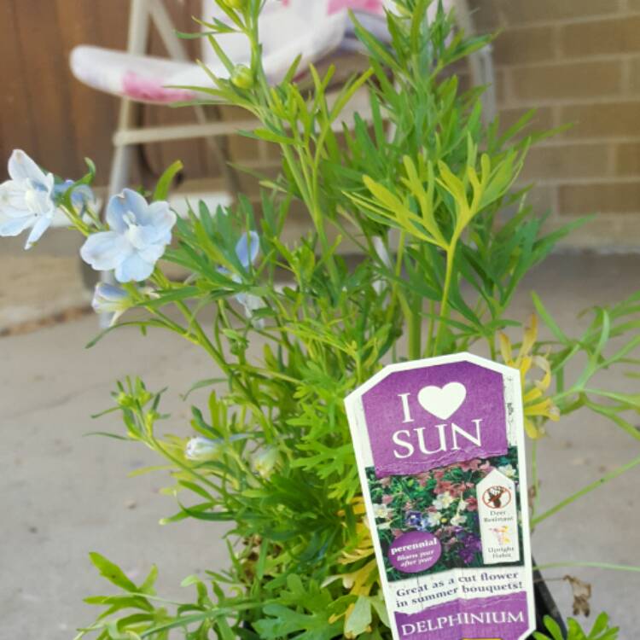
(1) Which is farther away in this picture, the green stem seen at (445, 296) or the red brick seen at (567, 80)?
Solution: The red brick.
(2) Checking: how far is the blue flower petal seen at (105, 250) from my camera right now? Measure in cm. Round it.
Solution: 62 centimetres.
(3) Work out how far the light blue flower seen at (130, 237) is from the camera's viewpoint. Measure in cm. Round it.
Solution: 61 centimetres.
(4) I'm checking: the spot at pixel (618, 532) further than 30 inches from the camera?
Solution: Yes.
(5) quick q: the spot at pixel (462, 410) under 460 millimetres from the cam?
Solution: No.
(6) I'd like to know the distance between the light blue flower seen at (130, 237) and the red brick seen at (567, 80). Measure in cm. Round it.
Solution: 191 centimetres.
